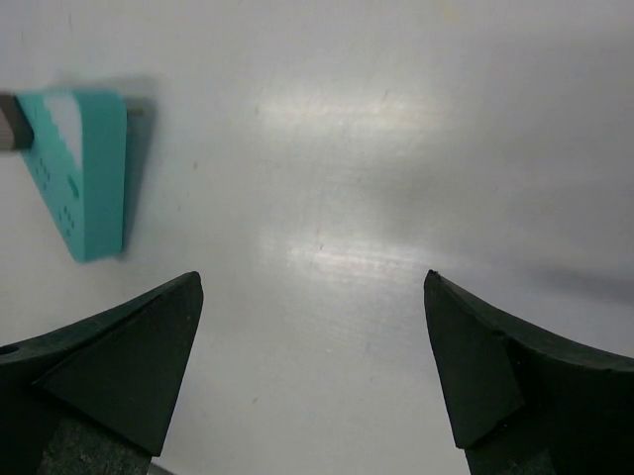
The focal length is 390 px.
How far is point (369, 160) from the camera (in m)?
0.222
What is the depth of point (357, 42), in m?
0.213
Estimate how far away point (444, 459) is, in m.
0.237
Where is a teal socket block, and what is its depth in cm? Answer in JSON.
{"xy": [75, 157], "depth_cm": 26.2}
